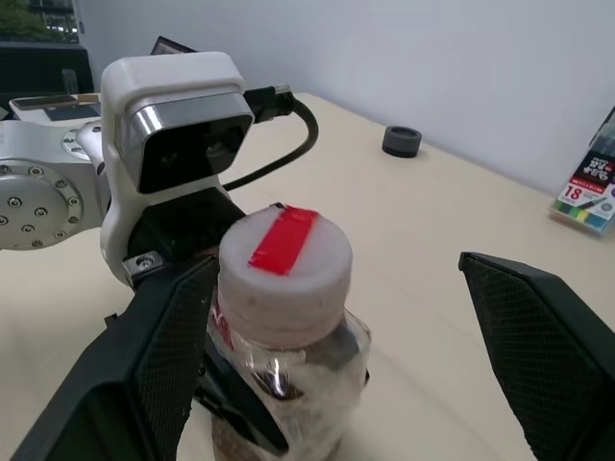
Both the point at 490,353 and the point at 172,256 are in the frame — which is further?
the point at 172,256

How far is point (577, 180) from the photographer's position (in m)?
0.523

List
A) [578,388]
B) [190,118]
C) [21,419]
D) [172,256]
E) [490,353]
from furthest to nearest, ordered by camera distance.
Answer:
[21,419] → [172,256] → [190,118] → [490,353] → [578,388]

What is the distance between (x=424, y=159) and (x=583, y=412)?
0.659 metres

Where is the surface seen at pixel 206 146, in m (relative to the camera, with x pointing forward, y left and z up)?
(0.135, 0.035, 0.030)

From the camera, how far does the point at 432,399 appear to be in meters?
0.276

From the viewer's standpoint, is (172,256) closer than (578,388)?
No

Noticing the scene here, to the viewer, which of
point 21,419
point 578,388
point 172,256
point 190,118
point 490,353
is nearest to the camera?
point 578,388

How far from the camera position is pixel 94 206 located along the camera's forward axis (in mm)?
223

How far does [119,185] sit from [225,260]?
0.239 feet

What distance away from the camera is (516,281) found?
7.9 cm

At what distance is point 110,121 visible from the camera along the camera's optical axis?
4.92 inches

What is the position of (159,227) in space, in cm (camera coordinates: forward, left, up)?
(16.7, 6.3, 0.2)

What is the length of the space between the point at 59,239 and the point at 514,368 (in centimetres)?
23.8

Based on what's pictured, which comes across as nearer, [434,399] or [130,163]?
[130,163]

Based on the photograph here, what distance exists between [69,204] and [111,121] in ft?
0.371

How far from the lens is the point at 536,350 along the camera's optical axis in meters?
0.072

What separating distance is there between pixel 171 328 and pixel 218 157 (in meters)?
0.091

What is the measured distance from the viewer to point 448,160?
69.2cm

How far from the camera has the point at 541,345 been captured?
0.070 metres

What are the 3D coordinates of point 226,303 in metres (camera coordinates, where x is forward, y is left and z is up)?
(0.118, 0.024, -0.022)

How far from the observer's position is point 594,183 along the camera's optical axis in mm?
511
